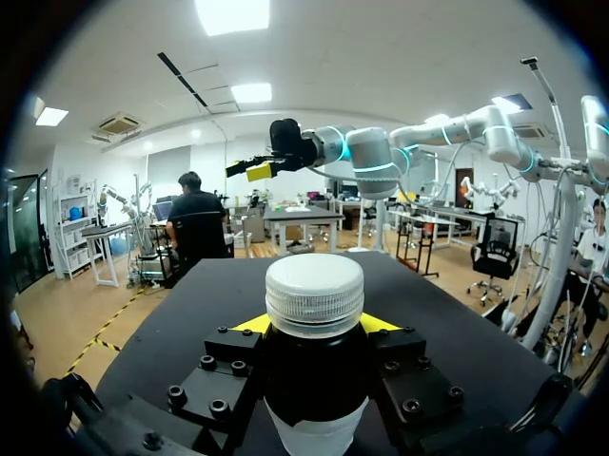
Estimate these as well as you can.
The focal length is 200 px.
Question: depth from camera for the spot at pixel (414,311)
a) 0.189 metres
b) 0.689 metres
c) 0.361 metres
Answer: c)

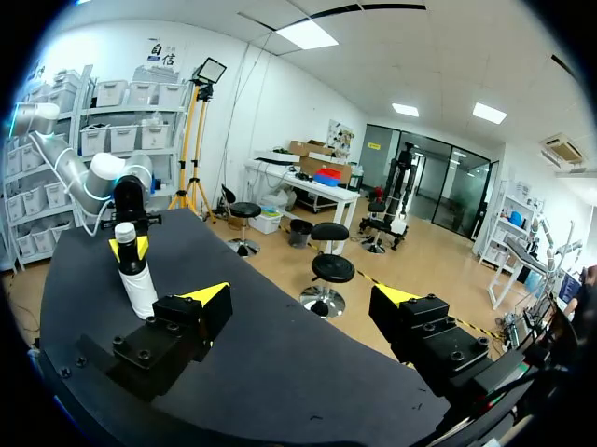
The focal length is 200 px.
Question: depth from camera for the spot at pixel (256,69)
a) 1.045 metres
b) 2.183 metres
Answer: b)

